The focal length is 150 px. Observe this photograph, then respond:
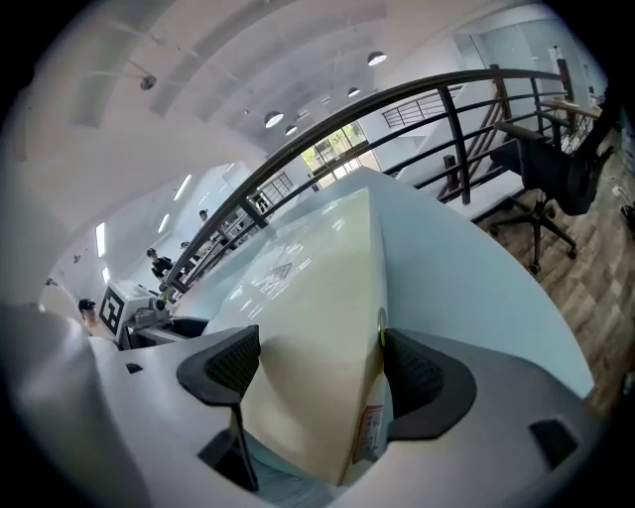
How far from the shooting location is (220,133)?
9.520ft

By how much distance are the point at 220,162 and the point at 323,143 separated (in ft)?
14.121

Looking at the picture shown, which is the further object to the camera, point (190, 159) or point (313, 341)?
point (190, 159)

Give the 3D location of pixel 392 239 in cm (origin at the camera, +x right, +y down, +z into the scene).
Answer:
(10.1, -2.1, 19.5)

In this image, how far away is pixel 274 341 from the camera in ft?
0.329

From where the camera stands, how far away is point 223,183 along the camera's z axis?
14.158 ft

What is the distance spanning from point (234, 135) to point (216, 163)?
1.358 m

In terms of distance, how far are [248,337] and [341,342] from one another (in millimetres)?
54

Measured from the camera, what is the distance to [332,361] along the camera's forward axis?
7.2 centimetres

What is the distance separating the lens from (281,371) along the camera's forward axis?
81 millimetres

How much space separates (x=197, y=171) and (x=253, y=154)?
2.729m

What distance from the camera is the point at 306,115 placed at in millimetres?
4141

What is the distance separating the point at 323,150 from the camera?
563.5 centimetres

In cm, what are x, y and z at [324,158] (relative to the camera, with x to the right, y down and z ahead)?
(26.1, -418.1, 582.3)

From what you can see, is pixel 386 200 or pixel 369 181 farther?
pixel 369 181

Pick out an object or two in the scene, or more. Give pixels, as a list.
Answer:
- small label [369,432]

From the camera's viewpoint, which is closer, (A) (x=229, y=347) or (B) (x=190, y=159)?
(A) (x=229, y=347)

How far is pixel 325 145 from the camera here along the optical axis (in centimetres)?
551.9
